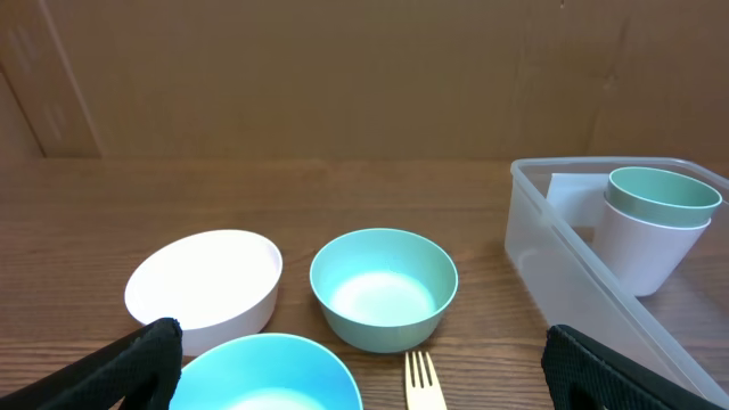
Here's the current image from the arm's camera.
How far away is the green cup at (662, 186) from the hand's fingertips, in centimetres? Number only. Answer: 35.1
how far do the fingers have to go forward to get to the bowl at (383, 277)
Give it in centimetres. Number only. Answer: 21.7
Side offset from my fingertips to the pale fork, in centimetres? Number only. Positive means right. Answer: 4.2
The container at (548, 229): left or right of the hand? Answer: right
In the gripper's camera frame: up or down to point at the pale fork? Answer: down
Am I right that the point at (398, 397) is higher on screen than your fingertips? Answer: no
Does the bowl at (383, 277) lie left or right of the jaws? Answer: right
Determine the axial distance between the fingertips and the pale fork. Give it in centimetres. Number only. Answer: 11.1
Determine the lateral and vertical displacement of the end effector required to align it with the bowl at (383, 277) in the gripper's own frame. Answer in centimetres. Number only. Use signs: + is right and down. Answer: 1.7, 14.4
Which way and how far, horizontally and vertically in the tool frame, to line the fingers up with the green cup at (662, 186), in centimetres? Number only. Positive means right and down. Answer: 26.2, 5.4
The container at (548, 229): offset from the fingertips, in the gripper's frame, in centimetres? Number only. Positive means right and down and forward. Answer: 14.5, 7.3, 18.5
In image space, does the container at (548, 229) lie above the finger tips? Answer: yes
